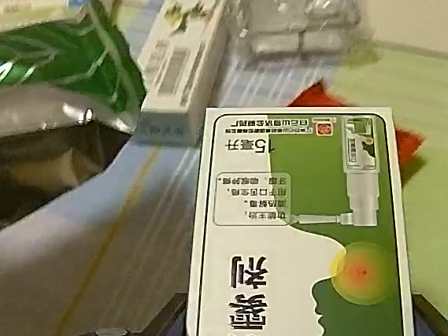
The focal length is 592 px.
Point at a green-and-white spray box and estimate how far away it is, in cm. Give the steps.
Location: (301, 291)
Opposite edges: (190, 285), (410, 292)
Size in the image = √((410 - 190)² + (292 - 285)²) = 220 px
True size ≈ 4.8 cm
Distance = focal length × true size / size in the image = 592 × 4.8 / 220 = 12.9 cm
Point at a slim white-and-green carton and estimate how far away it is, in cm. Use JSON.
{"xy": [187, 51], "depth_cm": 31.6}
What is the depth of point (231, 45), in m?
0.357
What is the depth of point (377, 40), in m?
0.359
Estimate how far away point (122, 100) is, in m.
0.174
